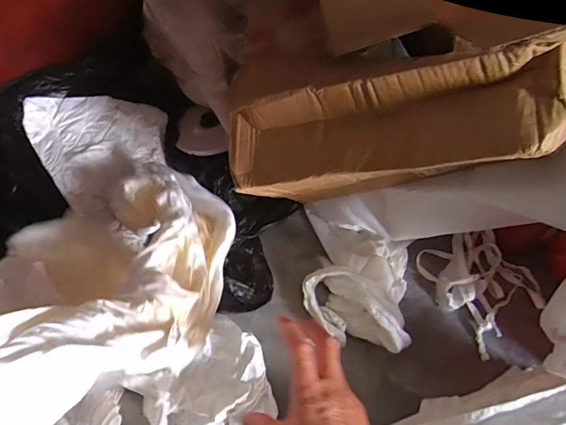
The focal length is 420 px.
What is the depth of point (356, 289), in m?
0.630
